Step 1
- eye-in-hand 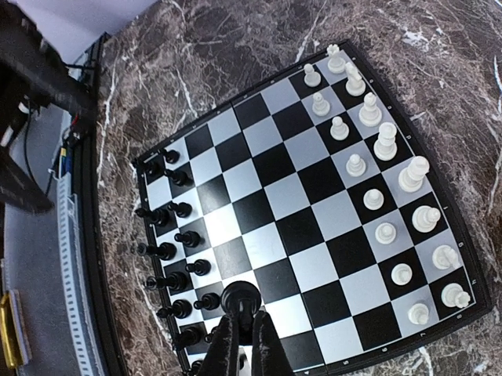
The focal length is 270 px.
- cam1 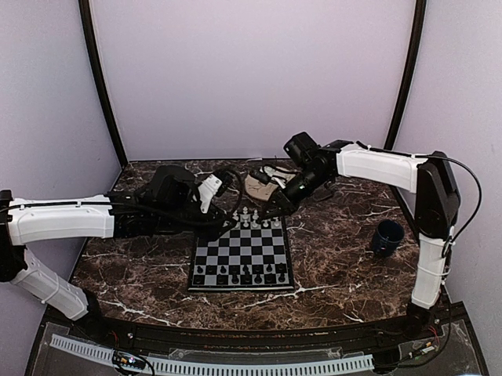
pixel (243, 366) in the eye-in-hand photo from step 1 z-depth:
20.0 centimeters
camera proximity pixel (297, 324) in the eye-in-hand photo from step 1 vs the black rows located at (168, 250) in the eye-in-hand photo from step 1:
Pixel (297, 324) in the eye-in-hand photo from step 1
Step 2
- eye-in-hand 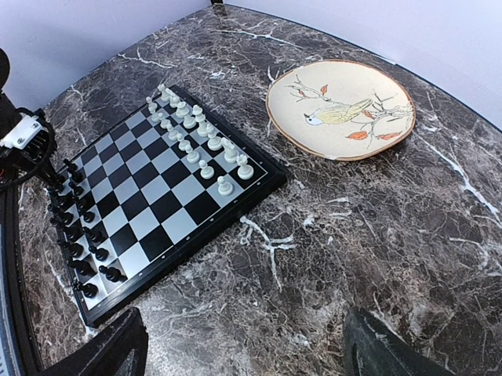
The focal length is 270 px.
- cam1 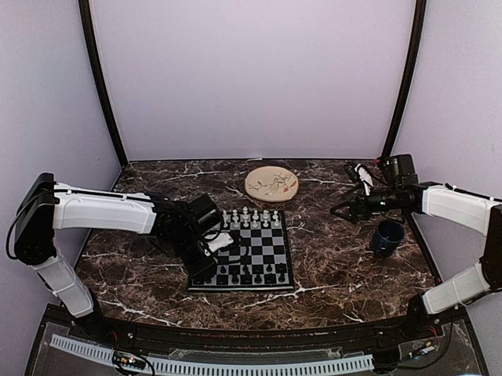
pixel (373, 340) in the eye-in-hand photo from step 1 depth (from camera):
16.5 centimeters
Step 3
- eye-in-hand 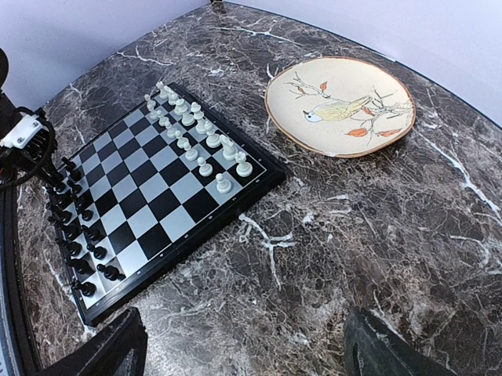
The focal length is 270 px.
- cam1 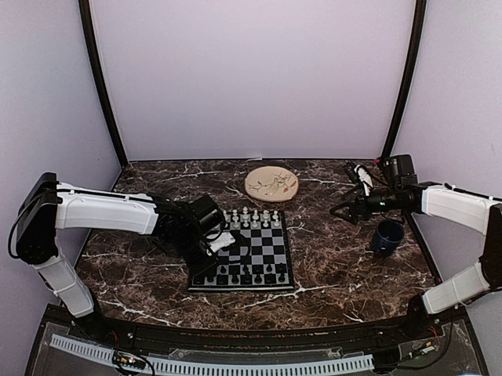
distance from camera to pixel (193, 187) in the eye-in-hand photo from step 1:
26.6 centimeters
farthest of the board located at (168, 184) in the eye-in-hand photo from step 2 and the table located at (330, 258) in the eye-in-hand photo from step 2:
The board
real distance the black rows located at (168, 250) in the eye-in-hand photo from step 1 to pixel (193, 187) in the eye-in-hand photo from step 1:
6.8 centimeters
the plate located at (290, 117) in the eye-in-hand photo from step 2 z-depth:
34.0 centimeters
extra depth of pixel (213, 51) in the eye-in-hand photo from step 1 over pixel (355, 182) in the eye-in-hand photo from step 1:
12.9 centimeters
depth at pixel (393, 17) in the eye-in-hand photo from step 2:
34.9 centimeters
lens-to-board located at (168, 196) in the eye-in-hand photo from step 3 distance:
30.2 centimeters
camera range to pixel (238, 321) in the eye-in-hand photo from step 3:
22.9 centimeters
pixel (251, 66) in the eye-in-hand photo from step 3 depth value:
44.0 centimeters
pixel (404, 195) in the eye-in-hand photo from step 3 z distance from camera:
25.9 centimeters
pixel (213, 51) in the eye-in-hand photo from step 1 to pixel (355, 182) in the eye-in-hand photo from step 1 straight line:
25.8 centimeters
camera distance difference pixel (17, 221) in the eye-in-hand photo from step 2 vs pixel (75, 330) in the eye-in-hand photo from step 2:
12.4 centimeters
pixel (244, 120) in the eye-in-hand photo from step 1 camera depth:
25.9 centimeters
